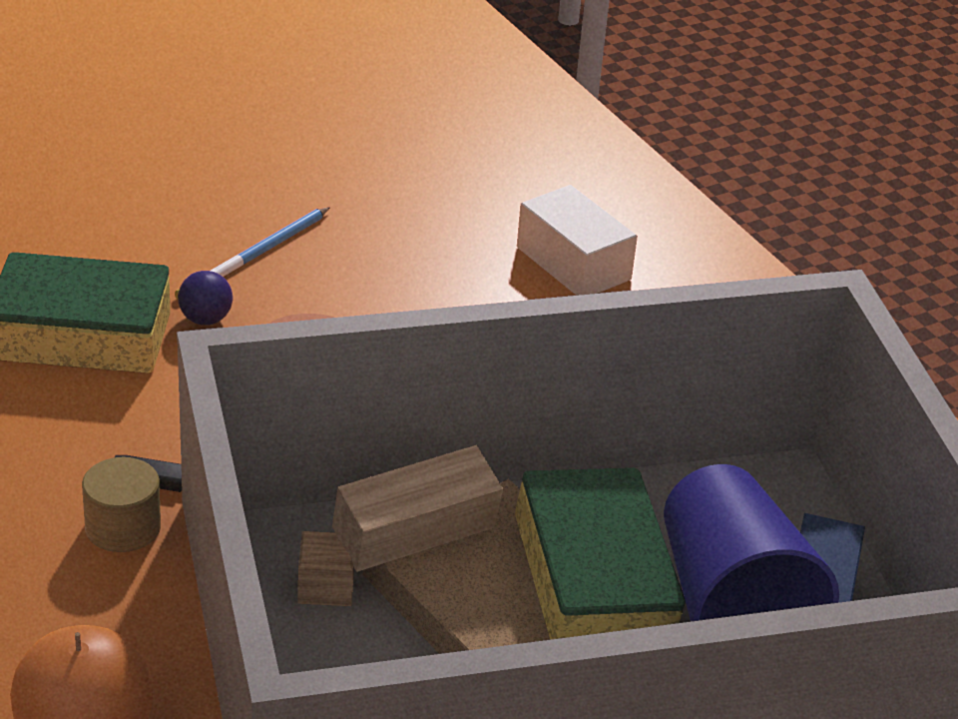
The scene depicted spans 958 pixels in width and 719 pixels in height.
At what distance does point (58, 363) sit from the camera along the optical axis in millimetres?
1244

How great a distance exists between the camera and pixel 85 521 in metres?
1.129

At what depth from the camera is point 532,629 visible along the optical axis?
1065mm

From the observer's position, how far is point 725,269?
137.0 centimetres

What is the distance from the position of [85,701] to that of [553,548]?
24.4 cm

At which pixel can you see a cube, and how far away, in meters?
[324, 570], 1.084 meters

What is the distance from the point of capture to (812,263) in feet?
7.991

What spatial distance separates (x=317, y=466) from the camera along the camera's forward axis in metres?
1.147

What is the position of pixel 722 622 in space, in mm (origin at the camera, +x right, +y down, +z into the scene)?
(110, 118, 945)

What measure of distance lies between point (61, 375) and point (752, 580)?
1.414 ft

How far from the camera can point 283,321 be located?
126.5 cm

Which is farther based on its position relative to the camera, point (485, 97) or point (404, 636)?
point (485, 97)

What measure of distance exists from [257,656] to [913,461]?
37.7 centimetres

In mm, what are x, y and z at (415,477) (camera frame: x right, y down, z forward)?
(-33, 61, 1091)

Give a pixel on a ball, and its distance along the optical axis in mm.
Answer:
(205,298), 1265 mm

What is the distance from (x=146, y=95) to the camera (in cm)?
149.2

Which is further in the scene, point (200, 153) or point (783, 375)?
point (200, 153)

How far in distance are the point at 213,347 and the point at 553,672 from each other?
10.71 inches

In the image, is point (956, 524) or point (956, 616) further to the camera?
point (956, 524)
